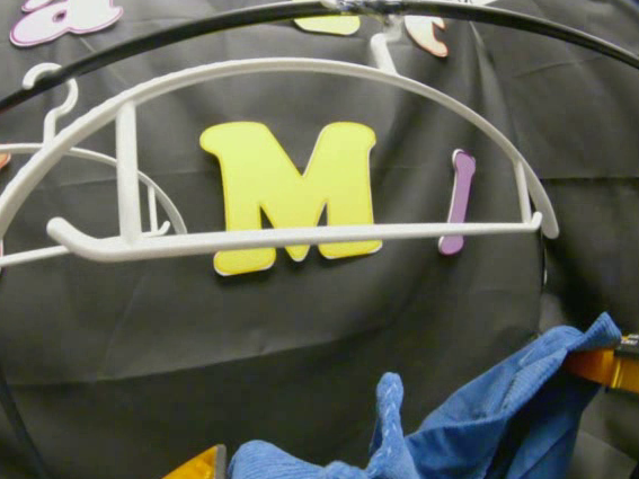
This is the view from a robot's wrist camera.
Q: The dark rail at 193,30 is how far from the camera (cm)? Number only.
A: 19.1
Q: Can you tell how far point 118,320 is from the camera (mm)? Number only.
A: 482
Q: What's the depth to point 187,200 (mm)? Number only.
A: 543
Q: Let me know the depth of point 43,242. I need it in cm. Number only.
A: 42.8
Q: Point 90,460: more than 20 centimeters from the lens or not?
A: Yes.
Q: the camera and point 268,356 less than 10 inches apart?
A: No.
